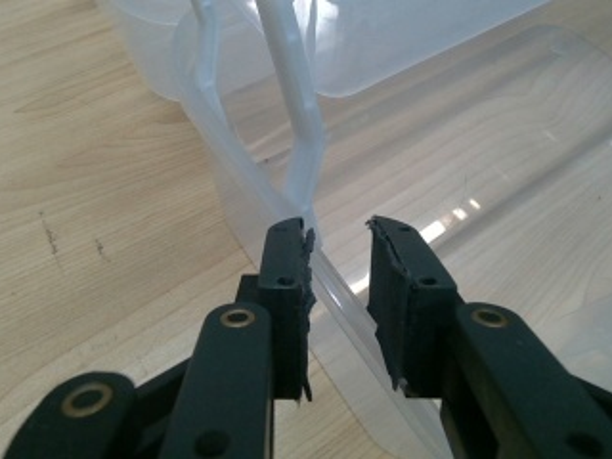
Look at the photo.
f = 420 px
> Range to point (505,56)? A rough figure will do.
31 cm.
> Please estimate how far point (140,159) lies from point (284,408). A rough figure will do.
16 cm.
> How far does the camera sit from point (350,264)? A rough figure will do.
22 cm.
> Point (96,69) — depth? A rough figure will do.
28 cm.
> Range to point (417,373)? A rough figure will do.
8 cm.
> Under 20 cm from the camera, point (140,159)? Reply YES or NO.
NO.
